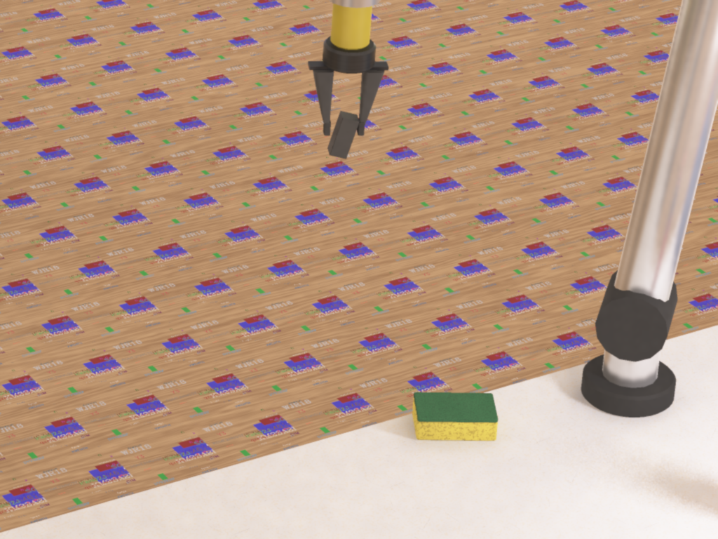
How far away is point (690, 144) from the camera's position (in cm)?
389.6

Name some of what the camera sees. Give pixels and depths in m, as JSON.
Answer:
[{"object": "sponge", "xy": [454, 416], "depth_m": 3.982}]

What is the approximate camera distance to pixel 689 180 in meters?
3.93

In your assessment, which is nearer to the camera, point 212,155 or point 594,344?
point 594,344

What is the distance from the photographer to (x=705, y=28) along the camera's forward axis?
3.81 meters

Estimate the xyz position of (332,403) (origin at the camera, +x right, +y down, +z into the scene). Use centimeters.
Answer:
(-5.3, 26.9, 576.2)

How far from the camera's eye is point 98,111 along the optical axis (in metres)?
6.92

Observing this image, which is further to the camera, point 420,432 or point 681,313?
point 681,313

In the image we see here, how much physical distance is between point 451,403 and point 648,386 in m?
0.29

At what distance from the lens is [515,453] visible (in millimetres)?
3974

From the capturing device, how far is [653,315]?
13.131 ft

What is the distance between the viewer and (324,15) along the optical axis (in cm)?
751.9

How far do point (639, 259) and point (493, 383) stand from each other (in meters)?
1.90

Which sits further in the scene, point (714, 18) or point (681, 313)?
point (681, 313)

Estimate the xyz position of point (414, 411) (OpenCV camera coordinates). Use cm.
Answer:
(7.8, 19.9, 401.6)

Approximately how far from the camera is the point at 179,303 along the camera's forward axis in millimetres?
6093

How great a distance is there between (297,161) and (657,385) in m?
2.73

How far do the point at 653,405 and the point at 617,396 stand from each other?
0.06m
